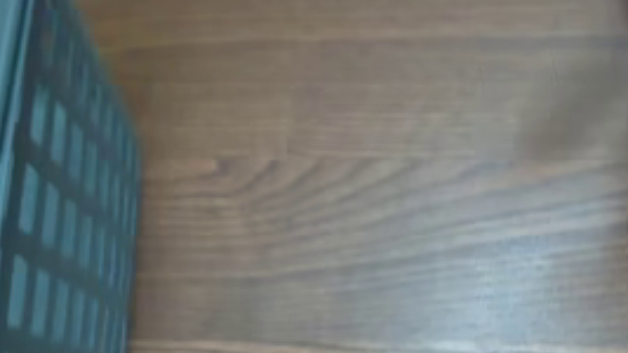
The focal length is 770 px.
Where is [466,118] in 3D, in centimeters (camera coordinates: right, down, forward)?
(10.3, -3.8, 51.7)

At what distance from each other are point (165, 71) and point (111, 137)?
13.9cm

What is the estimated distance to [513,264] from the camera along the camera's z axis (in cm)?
48.1

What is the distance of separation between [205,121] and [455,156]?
0.566 ft

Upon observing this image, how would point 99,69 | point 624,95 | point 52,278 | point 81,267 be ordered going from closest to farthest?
point 52,278 < point 81,267 < point 99,69 < point 624,95

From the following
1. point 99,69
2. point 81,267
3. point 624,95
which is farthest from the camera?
point 624,95

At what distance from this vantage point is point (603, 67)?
1.705 ft

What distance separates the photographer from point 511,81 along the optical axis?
523 millimetres

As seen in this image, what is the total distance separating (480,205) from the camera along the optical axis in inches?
19.52

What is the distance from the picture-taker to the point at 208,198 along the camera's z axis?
0.52 meters

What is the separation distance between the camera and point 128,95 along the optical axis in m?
0.55

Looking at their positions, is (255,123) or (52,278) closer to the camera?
(52,278)

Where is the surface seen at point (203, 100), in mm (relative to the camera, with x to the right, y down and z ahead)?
(-77, -53, 540)

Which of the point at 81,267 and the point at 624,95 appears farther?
the point at 624,95

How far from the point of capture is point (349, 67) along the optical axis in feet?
1.76

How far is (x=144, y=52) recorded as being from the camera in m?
0.56

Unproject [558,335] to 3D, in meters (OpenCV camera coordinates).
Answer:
(0.151, 0.098, 0.464)

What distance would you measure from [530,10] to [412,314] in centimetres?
23.0

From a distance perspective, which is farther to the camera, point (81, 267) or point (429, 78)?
point (429, 78)

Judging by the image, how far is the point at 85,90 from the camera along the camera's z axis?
14.72 inches

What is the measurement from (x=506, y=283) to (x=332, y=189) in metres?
0.13

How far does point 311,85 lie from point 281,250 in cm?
11.9

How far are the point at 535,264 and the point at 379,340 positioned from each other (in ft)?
0.36
